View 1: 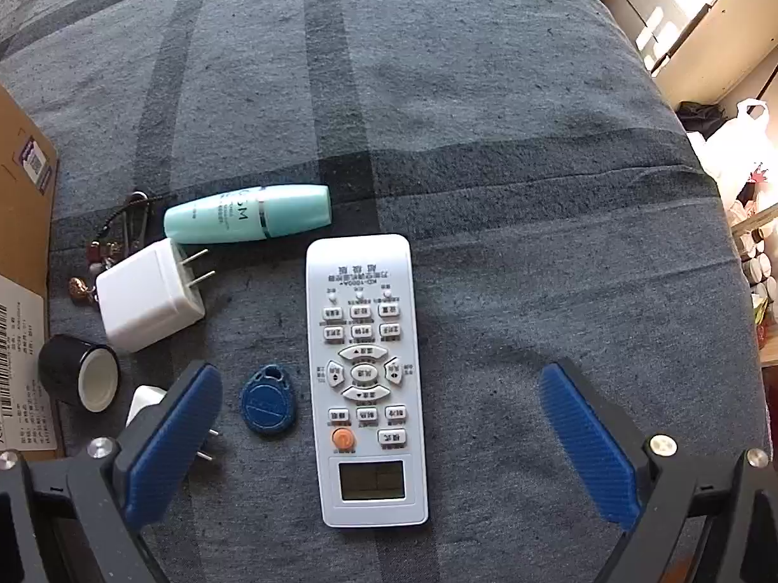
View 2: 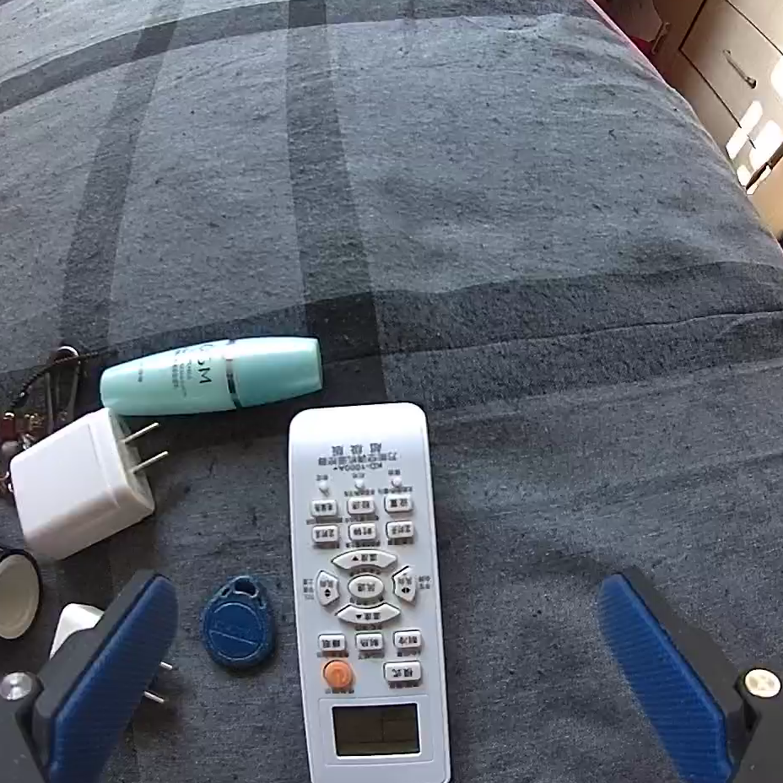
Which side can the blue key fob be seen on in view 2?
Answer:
left
